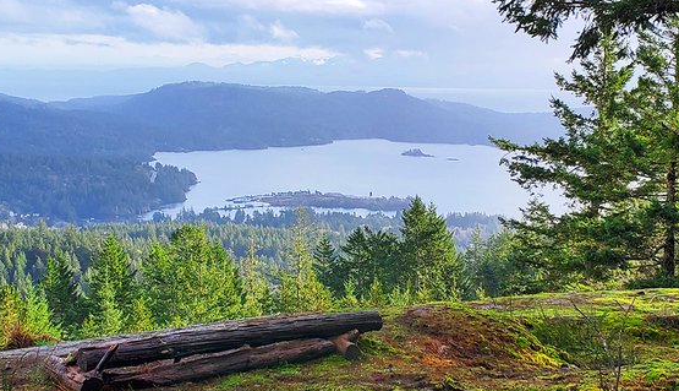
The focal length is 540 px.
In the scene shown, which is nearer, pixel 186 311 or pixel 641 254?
pixel 641 254

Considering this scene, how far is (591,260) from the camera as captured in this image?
1430 cm

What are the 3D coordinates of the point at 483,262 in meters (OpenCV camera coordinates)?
(12.81, 5.95, 48.17)

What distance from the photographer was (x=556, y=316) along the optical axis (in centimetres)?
822

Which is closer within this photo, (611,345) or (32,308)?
(611,345)

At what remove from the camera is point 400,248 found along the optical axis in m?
35.8

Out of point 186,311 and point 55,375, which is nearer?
point 55,375

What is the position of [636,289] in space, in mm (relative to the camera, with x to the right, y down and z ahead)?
(6663, 2106, 12210)

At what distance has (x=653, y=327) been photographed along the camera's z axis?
752cm

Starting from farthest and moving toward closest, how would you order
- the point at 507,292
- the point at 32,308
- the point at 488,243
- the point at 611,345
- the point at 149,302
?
the point at 488,243 > the point at 149,302 > the point at 32,308 > the point at 507,292 > the point at 611,345

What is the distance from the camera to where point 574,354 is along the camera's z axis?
279 inches

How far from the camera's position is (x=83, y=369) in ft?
16.9

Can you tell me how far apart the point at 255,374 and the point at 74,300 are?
36.2m

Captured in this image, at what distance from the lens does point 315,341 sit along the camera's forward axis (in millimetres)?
6160

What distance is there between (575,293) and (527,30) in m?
7.98

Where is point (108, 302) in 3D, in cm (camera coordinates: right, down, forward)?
(-1312, 602, 3067)

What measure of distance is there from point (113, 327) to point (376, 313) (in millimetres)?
27343

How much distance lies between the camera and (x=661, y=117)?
13.9 m

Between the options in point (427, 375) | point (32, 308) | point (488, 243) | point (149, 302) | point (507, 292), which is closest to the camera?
point (427, 375)

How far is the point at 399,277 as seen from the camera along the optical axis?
37.1 metres

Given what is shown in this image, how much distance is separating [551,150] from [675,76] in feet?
11.4

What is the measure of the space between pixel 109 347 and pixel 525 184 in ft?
47.1

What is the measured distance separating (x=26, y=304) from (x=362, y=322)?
3009 centimetres
